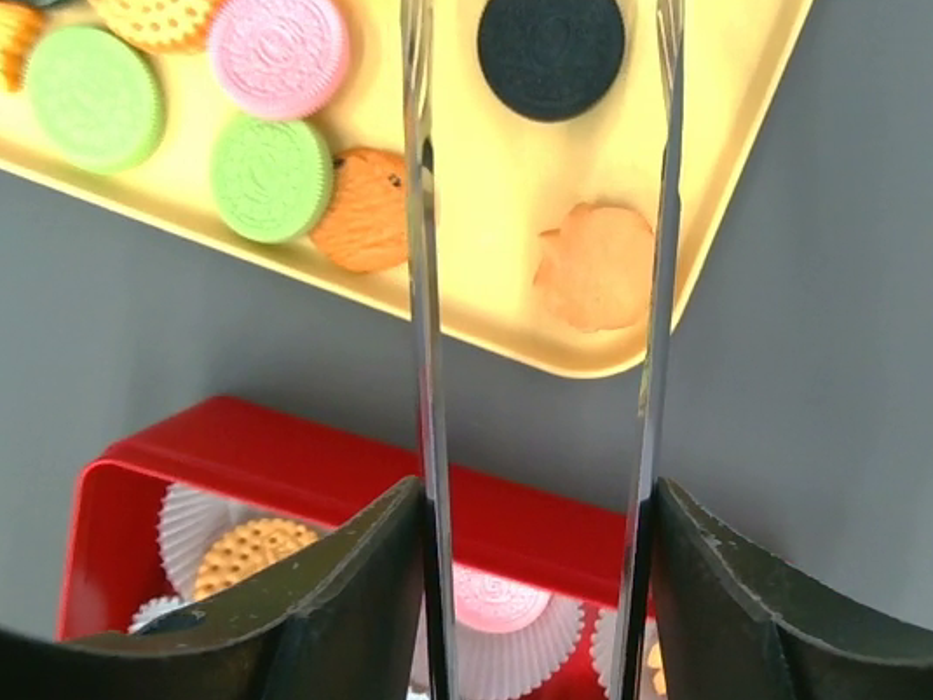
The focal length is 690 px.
Q1. Which would a vertical shutter slit moving right-to-left across the frame expose last, the black cookie near (x=551, y=27) or the pink cookie near (x=278, y=48)?
A1. the pink cookie

Q2. Asked which side of the black cookie near (x=551, y=27) the pink cookie near (x=278, y=48) is on, which answer would be the truth, right or left?
A2. left

